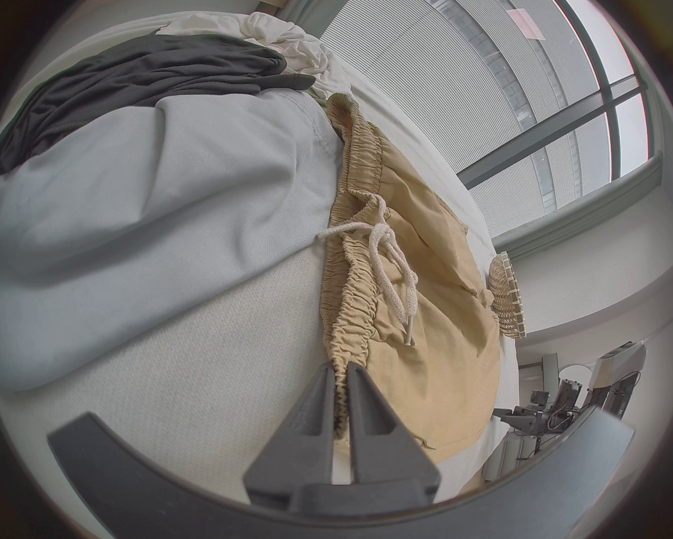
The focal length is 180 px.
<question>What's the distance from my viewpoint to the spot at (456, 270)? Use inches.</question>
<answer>6.7 inches</answer>
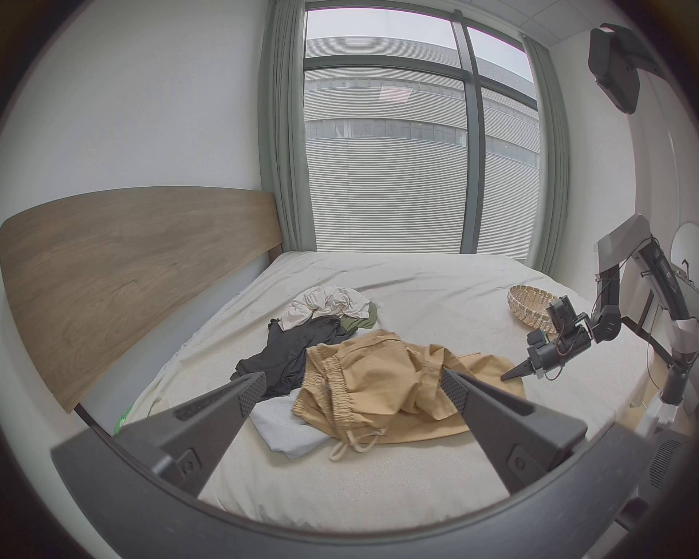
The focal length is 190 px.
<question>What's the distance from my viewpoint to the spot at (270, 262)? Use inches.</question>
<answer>52.9 inches</answer>
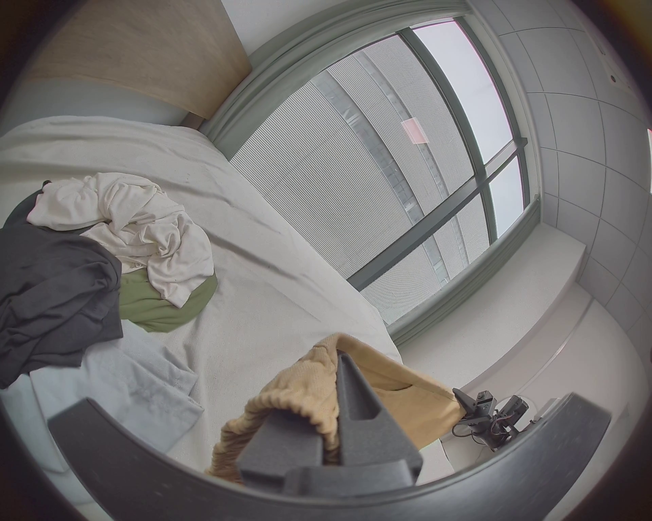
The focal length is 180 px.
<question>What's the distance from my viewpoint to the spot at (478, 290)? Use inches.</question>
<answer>64.7 inches</answer>
